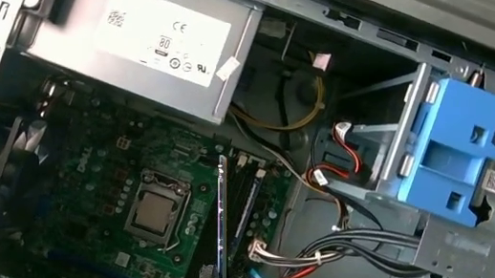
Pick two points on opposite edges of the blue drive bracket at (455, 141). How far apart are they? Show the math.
True size ≈ 8.0 cm
Edge pixels: (431, 212), (474, 88)
Size in pixels = √((474 − 431)² + (212 − 88)²) = 131 px
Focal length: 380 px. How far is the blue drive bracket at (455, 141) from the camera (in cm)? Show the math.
Depth = focal length × true size ÷ size in pixels = 380 × 8.0 ÷ 131 = 23.2 cm
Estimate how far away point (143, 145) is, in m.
0.379
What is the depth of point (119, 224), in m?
0.376
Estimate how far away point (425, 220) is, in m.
0.238
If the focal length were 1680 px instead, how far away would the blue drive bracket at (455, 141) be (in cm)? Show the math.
Depth = focal length × true size ÷ size in pixels = 1680 × 8.0 ÷ 131 = 102.6 cm
